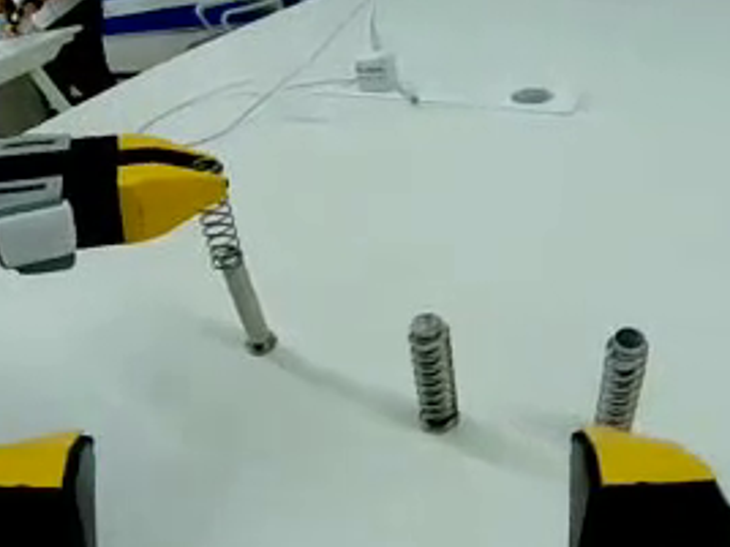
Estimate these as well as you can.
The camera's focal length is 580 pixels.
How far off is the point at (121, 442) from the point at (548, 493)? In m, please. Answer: It comes to 0.194 m.
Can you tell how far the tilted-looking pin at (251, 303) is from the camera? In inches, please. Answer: Estimated at 11.0 in.
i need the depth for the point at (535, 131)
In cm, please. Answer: Maybe 44.3 cm.
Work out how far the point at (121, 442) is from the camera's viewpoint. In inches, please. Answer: Around 10.1 in.
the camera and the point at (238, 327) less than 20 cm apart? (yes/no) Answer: No
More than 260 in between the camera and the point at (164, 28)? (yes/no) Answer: No
